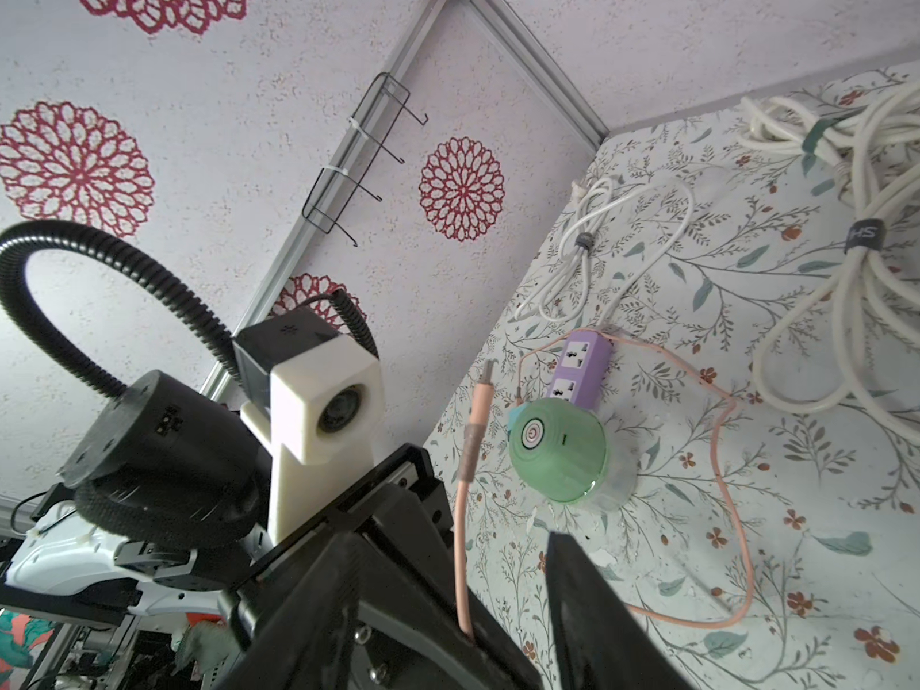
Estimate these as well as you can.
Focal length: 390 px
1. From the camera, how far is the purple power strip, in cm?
Roughly 47.2 cm from the viewpoint.
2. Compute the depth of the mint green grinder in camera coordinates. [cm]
Approximately 33.8 cm.
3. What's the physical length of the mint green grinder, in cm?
12.9 cm or so.
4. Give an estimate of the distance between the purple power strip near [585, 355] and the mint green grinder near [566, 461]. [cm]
Looks like 16.9 cm.
